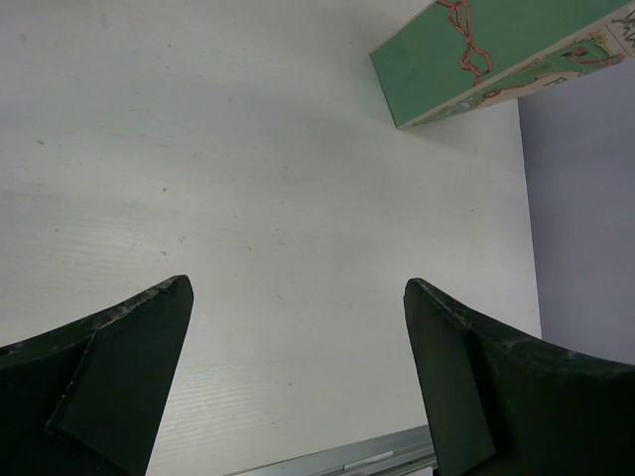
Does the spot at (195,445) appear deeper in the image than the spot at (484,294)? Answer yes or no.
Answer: No
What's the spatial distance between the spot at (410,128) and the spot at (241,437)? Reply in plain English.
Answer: The real-world distance between the spot at (410,128) and the spot at (241,437) is approximately 0.443 m.
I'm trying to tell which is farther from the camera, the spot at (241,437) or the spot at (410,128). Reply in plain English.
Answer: Of the spot at (241,437) and the spot at (410,128), the one with the larger depth is the spot at (410,128).
